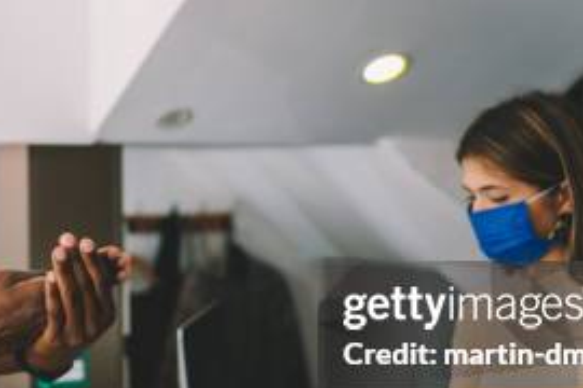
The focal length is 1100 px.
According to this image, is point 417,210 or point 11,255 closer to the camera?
point 11,255

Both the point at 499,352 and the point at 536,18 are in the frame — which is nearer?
the point at 499,352

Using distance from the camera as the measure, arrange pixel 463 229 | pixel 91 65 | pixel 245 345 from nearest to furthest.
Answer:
1. pixel 91 65
2. pixel 463 229
3. pixel 245 345

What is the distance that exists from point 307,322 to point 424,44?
186 centimetres

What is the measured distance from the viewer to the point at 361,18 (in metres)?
2.61

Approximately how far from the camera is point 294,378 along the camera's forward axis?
4166 mm

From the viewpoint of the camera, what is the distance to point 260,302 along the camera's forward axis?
4.11m

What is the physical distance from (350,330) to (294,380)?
307cm

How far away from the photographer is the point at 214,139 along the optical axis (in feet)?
9.64

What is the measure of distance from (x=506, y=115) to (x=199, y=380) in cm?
84

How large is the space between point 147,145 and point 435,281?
1.67 metres

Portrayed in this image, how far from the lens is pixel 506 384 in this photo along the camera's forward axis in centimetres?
191

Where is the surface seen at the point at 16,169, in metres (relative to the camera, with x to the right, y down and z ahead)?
(-0.69, -0.06, 2.71)

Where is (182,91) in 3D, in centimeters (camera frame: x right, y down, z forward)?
(-26, -25, 263)

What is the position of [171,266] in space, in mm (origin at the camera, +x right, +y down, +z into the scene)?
(-432, 261, 3950)

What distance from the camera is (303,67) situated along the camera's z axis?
2733 millimetres

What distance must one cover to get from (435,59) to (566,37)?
1.29 ft

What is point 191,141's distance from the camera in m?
2.90

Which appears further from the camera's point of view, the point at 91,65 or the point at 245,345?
the point at 245,345

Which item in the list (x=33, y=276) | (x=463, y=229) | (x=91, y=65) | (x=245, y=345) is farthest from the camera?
(x=245, y=345)

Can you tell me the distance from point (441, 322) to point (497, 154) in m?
0.69

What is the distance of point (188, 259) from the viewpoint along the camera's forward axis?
4.00 meters

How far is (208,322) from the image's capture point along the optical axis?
236 cm
